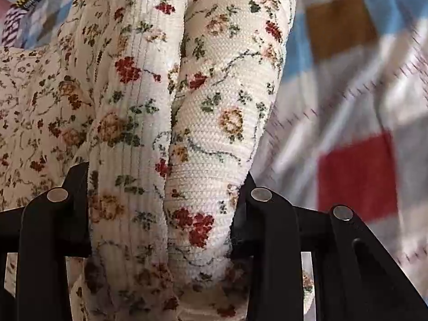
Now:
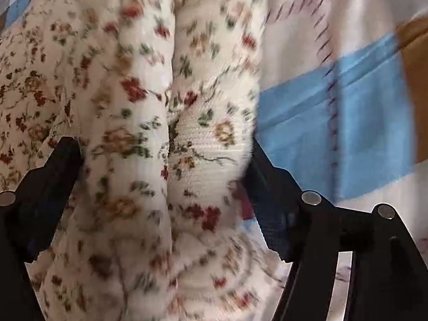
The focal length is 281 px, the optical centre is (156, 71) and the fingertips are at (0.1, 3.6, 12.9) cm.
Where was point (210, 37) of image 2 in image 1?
[229, 19]
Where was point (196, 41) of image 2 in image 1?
[213, 22]
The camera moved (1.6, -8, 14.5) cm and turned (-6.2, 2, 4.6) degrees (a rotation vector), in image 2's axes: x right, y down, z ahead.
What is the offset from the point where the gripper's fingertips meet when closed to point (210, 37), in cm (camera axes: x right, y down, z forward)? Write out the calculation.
In image 1: (229, 19)
Lens distortion: too large to triangulate
Estimated depth ≈ 11.5 cm
Right of the camera = (x − centre x) × depth ÷ focal length = (210 − 156) × 11.5 ÷ 281 = 2.2 cm
Down from the camera = (y − centre y) × depth ÷ focal length = (37 − 71) × 11.5 ÷ 281 = -1.4 cm
From the fingertips = (right, down, depth) − fingertips = (2.2, -1.4, 11.5) − (0.1, 3.6, 12.9) = (2.1, -5.0, -1.4) cm
Between the fingers? no
